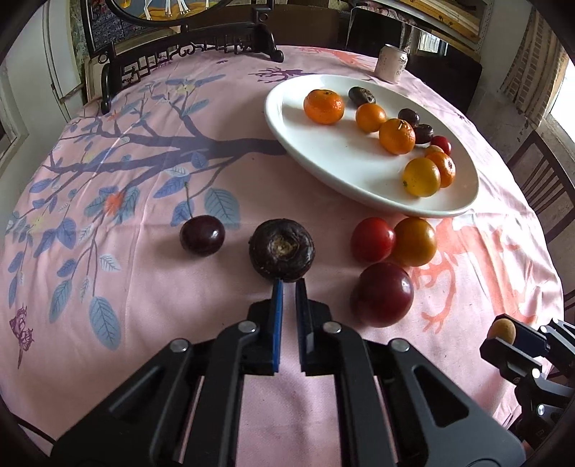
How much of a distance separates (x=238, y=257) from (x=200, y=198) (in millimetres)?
62

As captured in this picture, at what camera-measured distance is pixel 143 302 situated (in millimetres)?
119

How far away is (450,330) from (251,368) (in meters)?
0.155

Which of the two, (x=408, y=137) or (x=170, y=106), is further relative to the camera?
(x=170, y=106)

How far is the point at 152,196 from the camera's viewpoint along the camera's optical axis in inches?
6.47

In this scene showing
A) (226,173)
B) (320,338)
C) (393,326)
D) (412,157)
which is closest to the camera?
(320,338)

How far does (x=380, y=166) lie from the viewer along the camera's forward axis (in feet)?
0.654

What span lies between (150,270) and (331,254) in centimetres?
12.9

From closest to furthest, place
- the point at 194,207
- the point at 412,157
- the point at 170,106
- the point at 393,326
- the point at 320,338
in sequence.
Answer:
the point at 320,338 < the point at 393,326 < the point at 194,207 < the point at 412,157 < the point at 170,106

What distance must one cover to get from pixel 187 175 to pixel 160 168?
0.112 feet

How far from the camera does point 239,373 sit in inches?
2.19

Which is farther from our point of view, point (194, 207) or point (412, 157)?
point (412, 157)

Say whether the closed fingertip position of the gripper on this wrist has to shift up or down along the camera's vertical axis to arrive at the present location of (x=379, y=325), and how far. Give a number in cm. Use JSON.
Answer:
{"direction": "down", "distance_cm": 2.3}

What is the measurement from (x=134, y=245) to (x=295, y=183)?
0.141 meters

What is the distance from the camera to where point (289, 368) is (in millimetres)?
110

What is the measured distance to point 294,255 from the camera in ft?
0.418

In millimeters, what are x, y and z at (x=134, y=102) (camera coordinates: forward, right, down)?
(268, -263, -215)

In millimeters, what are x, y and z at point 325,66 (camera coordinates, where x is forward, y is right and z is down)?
(379, 81, -348)

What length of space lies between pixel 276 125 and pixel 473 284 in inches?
8.97

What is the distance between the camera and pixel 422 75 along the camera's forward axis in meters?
1.350

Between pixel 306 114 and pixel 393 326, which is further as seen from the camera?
pixel 306 114

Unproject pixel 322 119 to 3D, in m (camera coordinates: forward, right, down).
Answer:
(0.214, 0.038, -0.115)

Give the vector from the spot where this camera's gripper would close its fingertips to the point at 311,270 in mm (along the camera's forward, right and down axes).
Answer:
(14, 16, -6)

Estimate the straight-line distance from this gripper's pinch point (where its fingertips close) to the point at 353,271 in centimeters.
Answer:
4.9

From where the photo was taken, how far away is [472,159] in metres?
0.192

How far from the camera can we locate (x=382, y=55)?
0.343 m

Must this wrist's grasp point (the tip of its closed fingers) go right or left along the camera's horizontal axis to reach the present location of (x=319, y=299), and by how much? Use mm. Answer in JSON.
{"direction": "right", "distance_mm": 21}
